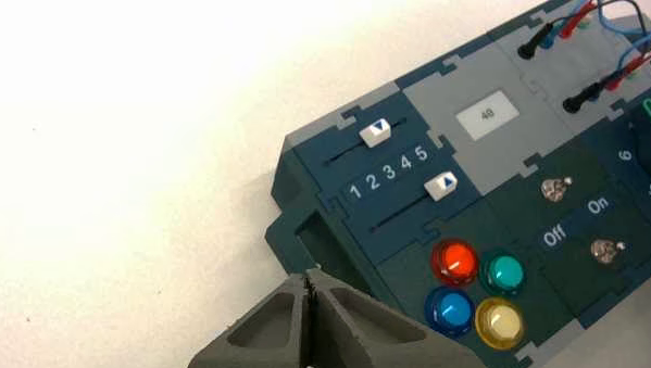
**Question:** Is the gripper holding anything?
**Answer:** No, nothing

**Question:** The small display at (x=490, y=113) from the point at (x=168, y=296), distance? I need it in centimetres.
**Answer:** 29.0 cm

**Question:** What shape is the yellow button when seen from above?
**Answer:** Round

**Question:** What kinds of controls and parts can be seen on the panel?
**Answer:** Sliders, coloured buttons, toggle switches, a small display, and plugged-in wires

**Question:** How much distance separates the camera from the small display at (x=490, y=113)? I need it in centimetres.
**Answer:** 38.2 cm

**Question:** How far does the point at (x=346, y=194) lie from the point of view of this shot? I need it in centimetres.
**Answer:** 32.8 cm

